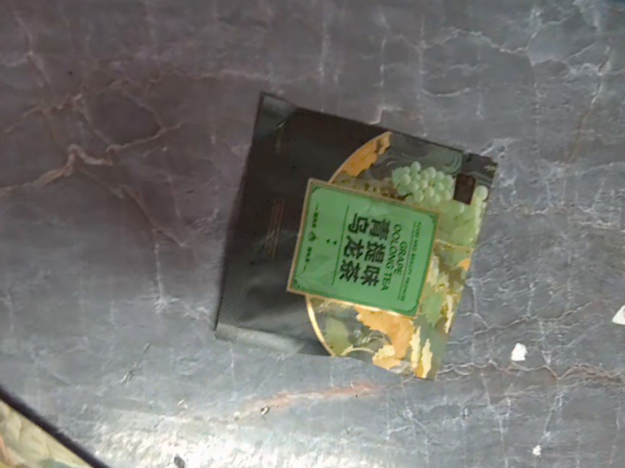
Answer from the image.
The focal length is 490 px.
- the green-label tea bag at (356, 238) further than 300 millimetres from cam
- no
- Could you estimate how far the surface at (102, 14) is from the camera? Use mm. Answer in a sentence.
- That's 155 millimetres.
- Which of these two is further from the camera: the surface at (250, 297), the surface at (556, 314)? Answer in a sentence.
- The surface at (556, 314) sits farther back.
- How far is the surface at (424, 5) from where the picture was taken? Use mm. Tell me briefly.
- Roughly 188 millimetres.
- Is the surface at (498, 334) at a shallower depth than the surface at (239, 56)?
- no
